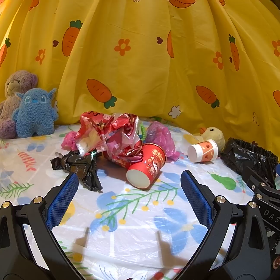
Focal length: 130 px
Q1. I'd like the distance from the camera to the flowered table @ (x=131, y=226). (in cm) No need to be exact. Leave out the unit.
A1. 17

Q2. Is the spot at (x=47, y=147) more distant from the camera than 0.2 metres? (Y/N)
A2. Y.

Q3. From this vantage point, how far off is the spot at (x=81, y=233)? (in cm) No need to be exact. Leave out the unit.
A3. 14

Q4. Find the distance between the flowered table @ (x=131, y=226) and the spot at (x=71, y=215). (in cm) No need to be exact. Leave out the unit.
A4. 10

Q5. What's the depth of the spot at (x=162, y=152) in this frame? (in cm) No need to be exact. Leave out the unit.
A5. 29

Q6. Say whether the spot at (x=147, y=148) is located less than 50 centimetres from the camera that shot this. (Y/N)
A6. Y.

